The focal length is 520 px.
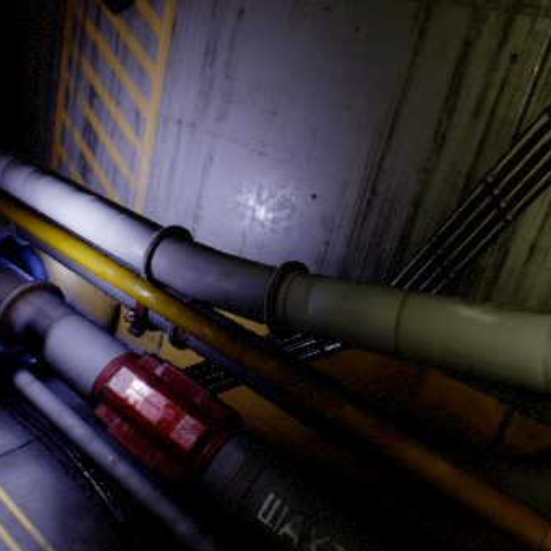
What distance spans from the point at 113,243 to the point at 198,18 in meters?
2.67

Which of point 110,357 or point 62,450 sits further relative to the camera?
point 110,357

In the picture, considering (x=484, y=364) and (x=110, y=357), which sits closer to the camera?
(x=484, y=364)

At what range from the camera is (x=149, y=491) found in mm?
4830

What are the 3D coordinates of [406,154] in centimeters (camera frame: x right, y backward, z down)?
(113, -457, -107)

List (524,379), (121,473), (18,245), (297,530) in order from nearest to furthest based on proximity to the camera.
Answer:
(524,379) < (297,530) < (121,473) < (18,245)

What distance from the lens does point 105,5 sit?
6316 millimetres

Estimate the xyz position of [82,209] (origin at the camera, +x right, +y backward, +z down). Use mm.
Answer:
(-2056, -5389, -709)

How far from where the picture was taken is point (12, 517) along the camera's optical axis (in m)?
4.57

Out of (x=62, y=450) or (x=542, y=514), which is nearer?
(x=542, y=514)

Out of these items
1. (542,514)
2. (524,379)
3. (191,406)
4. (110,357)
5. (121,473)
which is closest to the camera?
(524,379)

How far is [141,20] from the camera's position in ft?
19.9

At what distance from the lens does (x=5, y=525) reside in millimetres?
4488

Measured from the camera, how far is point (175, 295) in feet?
17.1

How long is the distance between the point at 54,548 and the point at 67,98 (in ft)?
18.3

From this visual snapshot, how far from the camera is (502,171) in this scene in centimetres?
412

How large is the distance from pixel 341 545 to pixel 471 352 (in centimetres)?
206

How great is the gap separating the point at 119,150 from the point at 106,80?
92 cm

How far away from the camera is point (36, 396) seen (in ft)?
18.4

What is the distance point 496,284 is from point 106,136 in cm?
508

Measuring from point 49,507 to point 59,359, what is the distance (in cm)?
171

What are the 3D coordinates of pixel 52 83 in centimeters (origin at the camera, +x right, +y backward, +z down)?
(-322, -722, -277)

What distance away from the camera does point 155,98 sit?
614 centimetres
